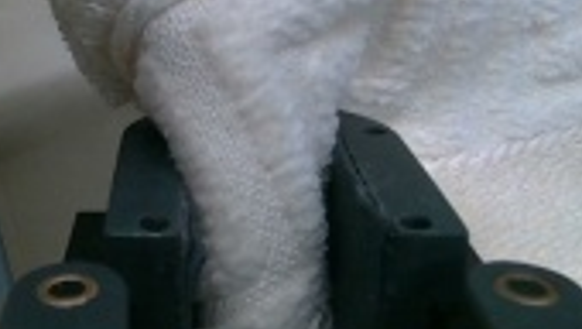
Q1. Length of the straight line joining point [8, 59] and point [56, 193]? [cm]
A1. It's about 6.0 cm.

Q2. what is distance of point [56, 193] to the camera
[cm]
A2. The camera is 23.7 cm from point [56, 193].

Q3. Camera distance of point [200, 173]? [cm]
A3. 8.7 cm or so.

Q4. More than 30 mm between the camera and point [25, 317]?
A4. Yes.

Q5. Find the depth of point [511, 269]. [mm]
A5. About 77 mm.

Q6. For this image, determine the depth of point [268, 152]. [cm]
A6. It's about 8.9 cm away.

